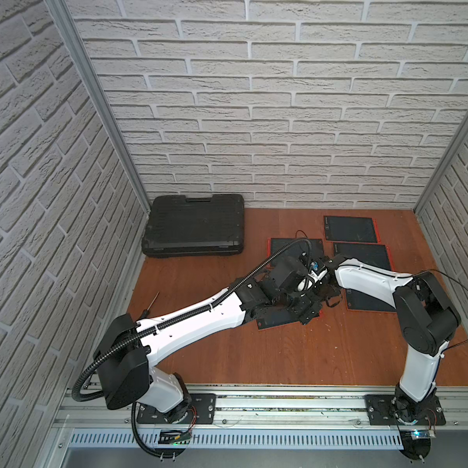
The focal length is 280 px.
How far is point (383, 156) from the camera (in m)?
1.074
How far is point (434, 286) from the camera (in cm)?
52.6
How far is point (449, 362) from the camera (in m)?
0.840
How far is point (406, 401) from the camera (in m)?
0.662
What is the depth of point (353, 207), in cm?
126.9
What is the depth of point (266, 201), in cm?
124.0
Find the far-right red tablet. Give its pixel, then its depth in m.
(351, 229), 1.161 m
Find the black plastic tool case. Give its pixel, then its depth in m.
(176, 225), 1.069 m
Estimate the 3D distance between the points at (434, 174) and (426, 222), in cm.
22.1
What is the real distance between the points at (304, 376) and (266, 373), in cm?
10.9
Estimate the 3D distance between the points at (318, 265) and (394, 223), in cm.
69.6
